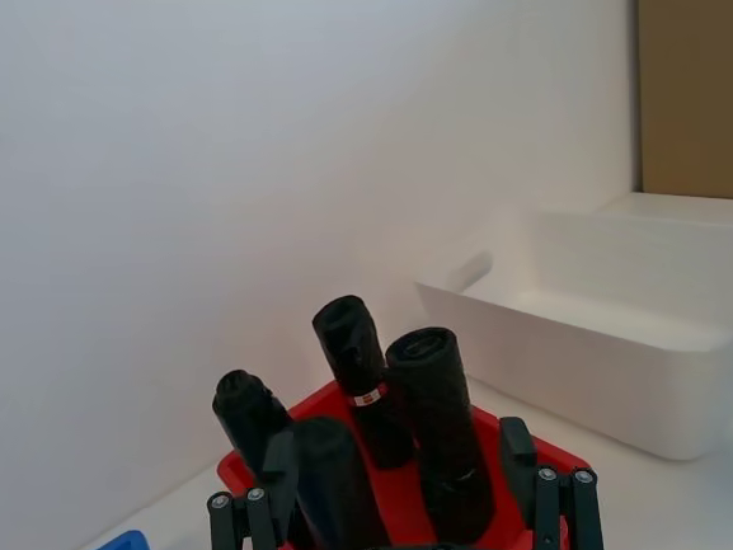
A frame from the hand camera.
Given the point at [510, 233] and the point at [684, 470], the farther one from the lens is the point at [510, 233].
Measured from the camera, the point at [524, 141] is 69.5 cm away.
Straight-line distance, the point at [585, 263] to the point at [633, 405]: 23.2 cm.
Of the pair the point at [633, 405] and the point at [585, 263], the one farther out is the point at [585, 263].
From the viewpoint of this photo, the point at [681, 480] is 35.8 cm away.
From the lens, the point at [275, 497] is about 15.9 cm away.
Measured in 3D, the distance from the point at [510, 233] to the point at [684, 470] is 32.0 cm.
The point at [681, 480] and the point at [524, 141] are 47.7 cm apart.
